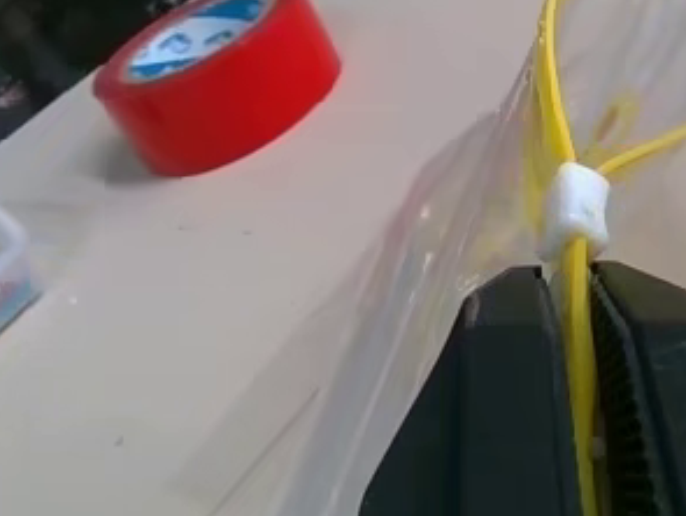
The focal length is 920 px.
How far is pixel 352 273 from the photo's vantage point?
311 mm

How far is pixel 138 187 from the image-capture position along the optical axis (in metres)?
0.455

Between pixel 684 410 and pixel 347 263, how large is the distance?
25.0 centimetres

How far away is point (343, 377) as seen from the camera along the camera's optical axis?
271 millimetres

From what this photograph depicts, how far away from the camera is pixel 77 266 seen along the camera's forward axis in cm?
41.7

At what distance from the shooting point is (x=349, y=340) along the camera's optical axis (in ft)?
0.928

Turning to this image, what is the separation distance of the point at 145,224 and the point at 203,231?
0.042 metres

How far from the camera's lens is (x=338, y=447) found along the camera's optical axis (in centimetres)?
24.9

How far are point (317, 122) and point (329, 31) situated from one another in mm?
100

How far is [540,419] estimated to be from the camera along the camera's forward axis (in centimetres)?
6.9

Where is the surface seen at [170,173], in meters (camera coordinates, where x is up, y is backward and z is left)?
(0.039, -0.442, 0.078)

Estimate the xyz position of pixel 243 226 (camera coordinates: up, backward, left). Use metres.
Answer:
(0.012, -0.376, 0.038)

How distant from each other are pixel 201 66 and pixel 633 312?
0.356 metres

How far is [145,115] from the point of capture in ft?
1.394

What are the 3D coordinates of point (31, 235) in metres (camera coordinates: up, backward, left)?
(0.010, -0.463, 0.145)

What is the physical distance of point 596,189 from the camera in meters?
0.093
